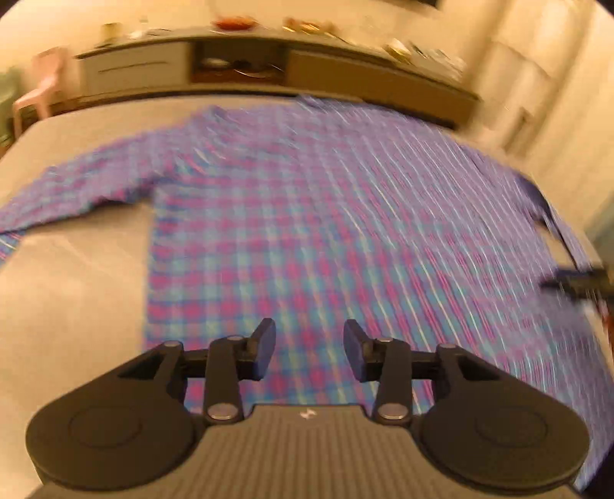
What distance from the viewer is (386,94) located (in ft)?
4.40

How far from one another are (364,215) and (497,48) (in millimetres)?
1902

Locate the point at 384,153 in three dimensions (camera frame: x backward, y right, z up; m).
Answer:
(-0.375, 0.104, 0.152)

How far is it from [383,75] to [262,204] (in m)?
1.41

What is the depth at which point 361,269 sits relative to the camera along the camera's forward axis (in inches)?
9.60

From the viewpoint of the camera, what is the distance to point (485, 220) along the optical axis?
33.4 cm

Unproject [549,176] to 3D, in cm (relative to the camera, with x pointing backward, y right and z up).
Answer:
(-135.8, 158.6, 56.8)

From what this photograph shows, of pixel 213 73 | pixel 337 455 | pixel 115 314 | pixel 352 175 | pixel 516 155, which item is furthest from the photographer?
pixel 516 155

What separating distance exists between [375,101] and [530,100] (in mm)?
1100

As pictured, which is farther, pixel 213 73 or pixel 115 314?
pixel 213 73

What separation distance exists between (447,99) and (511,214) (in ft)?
4.72

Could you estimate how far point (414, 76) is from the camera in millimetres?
1260

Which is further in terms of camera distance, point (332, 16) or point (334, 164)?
point (332, 16)

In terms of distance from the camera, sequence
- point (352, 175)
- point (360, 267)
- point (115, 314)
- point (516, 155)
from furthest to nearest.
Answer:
point (516, 155) > point (352, 175) > point (360, 267) > point (115, 314)

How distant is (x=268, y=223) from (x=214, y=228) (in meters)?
0.05

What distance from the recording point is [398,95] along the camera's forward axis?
134.9 centimetres

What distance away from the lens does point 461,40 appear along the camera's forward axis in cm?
130.2

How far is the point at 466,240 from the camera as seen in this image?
29.9 centimetres

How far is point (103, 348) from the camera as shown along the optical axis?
15.6 cm

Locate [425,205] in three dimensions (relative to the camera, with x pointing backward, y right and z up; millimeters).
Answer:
(-319, 137, 67)

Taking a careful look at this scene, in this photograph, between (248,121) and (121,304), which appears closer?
(121,304)

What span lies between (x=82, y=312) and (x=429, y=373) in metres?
0.23

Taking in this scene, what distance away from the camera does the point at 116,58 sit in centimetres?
88.9
